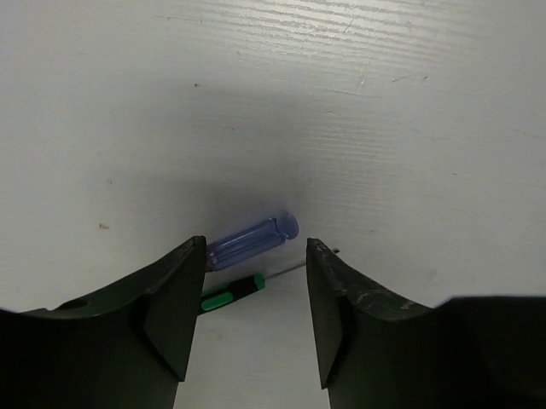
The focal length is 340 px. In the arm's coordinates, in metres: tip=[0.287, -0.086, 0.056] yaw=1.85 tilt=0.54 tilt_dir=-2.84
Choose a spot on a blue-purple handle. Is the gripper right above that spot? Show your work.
Blue-purple handle: at (252, 241)
Where the gripper would land: (258, 210)
Offset right in the picture ≈ -0.003 m
Offset up in the picture ≈ -0.016 m
Picture right, in the arm's axes = (cos(yaw), sin(yaw)) = (cos(1.85), sin(1.85)) = (-0.276, 0.961)
Picture up, in the arm's axes = (-sin(yaw), cos(yaw)) = (-0.961, -0.276)
Move = offset right × picture right + offset up × picture up = -0.003 × (-0.276, 0.961) + (-0.016) × (-0.961, -0.276) = (0.016, 0.002) m
Goal = tip + move = (0.287, -0.086) + (0.016, 0.002) = (0.303, -0.084) m
Distance to move = √(0.016² + 0.002²) = 0.016 m
Lined up (within 0.02 m)? 0.016 < 0.02, so yes
